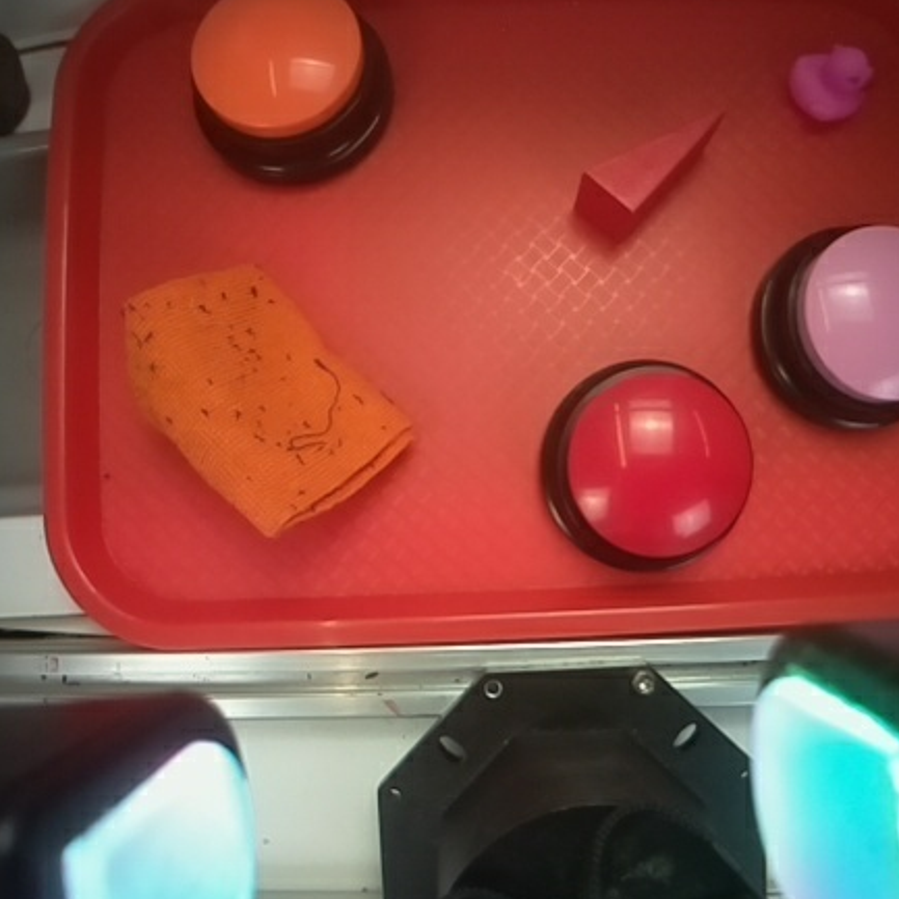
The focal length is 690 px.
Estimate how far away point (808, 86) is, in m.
0.284
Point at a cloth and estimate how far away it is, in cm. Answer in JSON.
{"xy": [256, 399], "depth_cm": 24.5}
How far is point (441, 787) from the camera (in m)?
0.257
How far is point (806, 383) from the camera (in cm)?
27.0
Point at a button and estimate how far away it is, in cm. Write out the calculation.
Location: (285, 71)
Edges: (192, 60), (364, 60)
Size in the image = 364 − 192 = 172 px
Physical size ≈ 6.8 cm
Distance = focal length × physical size / size in the image = 690 × 6.8 / 172 = 27.3 cm
